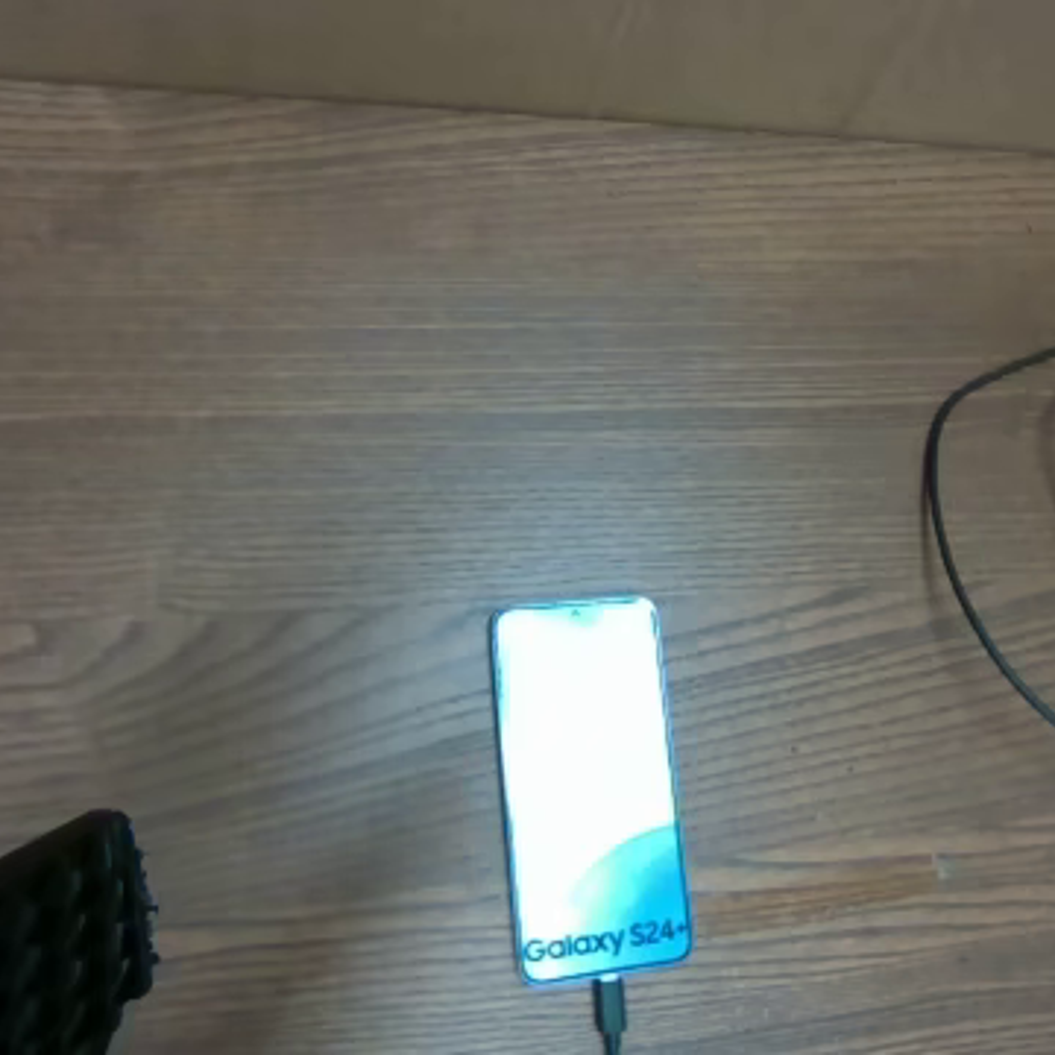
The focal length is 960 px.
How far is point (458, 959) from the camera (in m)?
0.392
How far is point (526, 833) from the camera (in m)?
0.404
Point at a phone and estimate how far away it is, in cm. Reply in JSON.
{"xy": [581, 693], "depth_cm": 42.1}
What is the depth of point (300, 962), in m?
0.379
